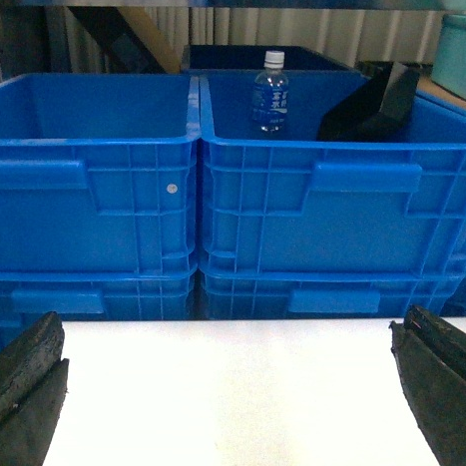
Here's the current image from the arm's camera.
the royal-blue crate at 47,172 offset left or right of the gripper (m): left by 0.144
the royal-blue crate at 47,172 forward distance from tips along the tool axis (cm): 27.2
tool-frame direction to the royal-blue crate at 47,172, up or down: down
